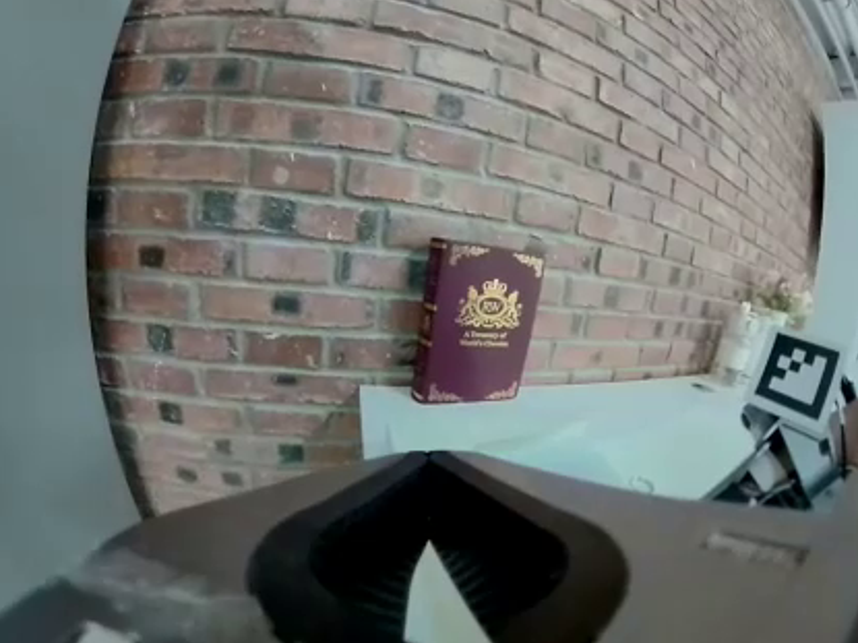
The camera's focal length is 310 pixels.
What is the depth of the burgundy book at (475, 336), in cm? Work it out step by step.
Real size ≈ 21.1 cm
Opposite edges: (466, 400), (488, 246)
Apparent size = sqrt((488 - 466)^2 + (400 - 246)^2) = 156 px
Depth = focal length * real size / apparent size = 310 * 21.1 / 156 = 41.9 cm
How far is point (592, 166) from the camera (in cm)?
45.1
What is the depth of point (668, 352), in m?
0.59
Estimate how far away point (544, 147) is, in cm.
42.6
